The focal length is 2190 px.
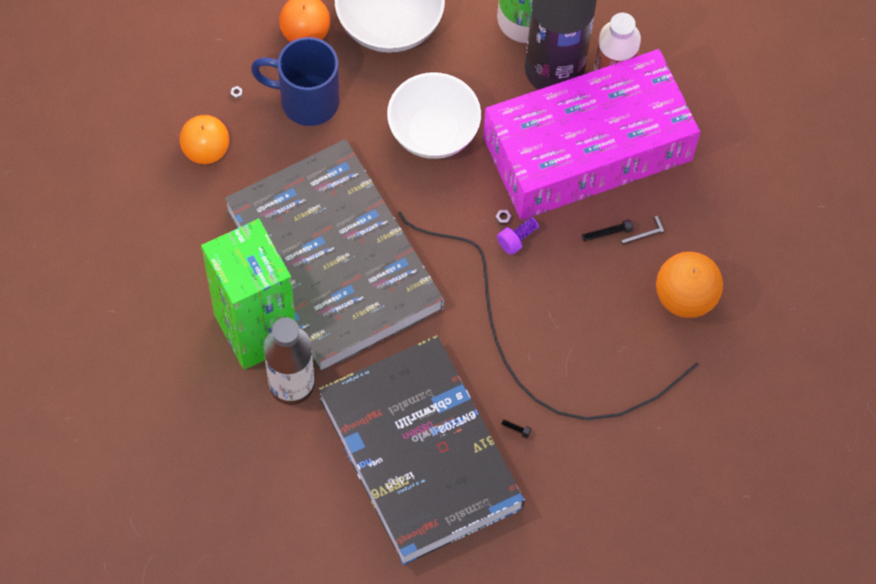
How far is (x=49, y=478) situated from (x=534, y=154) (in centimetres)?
68.7

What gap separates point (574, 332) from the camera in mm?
2617

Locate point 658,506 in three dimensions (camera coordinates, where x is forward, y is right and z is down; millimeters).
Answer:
(2532, 255, 249)

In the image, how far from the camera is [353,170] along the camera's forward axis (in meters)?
2.66

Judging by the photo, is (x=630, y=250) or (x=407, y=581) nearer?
(x=407, y=581)

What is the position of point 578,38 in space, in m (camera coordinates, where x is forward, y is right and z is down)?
(2.627, 0.169, -0.304)

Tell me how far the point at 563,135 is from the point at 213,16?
486 millimetres

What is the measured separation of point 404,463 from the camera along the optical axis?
2509mm

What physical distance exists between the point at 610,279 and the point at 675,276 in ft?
0.33

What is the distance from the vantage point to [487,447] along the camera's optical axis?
2519mm

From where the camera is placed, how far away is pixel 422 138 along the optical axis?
2.71 meters

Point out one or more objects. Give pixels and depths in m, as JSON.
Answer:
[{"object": "hex key", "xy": [646, 234], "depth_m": 2.664}]

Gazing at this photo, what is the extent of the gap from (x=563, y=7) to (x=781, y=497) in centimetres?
62.5

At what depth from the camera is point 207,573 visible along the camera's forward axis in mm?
2489

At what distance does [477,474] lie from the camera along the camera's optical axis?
2.51 m

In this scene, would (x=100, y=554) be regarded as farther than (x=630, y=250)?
No

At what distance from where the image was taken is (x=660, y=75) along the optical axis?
2.67 metres
